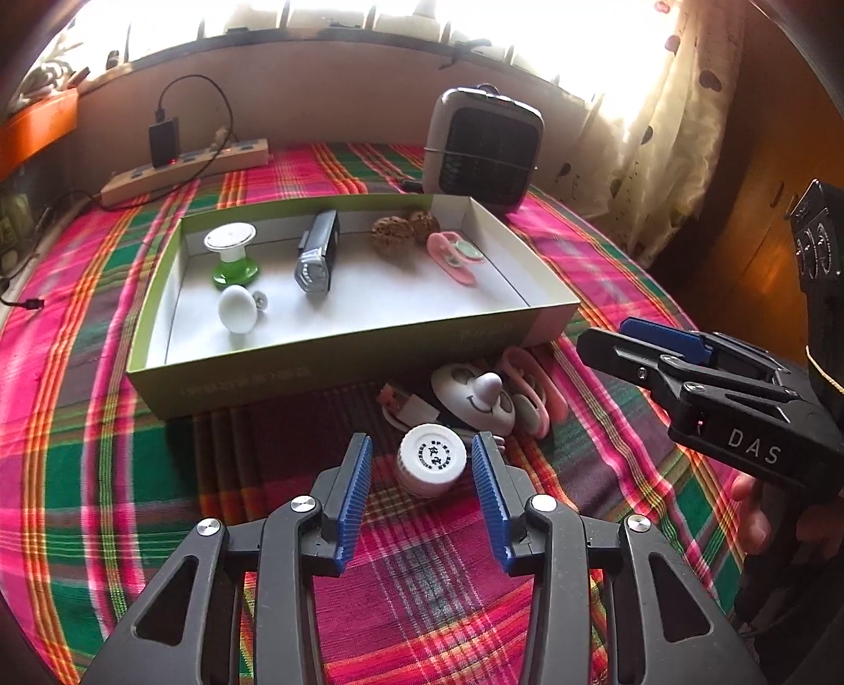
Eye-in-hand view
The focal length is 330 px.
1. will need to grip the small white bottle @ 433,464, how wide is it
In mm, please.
26 millimetres
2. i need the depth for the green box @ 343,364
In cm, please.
13.8 centimetres
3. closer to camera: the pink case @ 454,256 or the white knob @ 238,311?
the white knob
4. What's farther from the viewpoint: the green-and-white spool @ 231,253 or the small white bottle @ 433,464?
the green-and-white spool
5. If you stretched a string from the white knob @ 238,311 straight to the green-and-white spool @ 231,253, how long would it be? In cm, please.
5.0 centimetres
